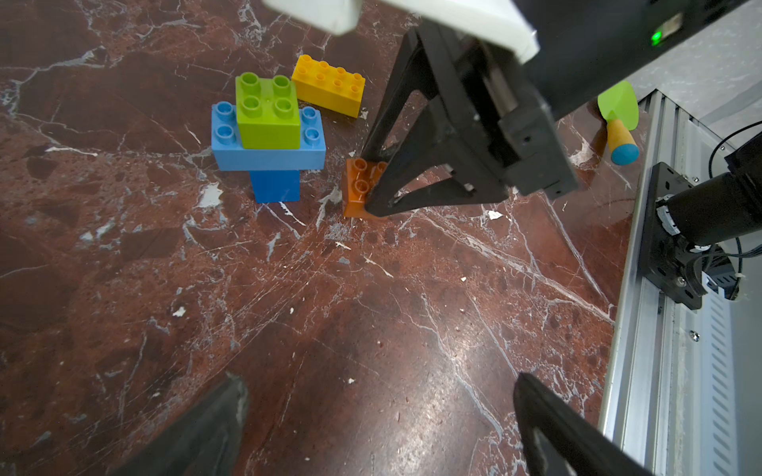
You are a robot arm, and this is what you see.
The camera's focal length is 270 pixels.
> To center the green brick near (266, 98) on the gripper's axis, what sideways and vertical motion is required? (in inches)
Left 2.5 inches; up 3.4 inches
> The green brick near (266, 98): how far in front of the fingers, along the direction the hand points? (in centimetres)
Approximately 10.1 centimetres
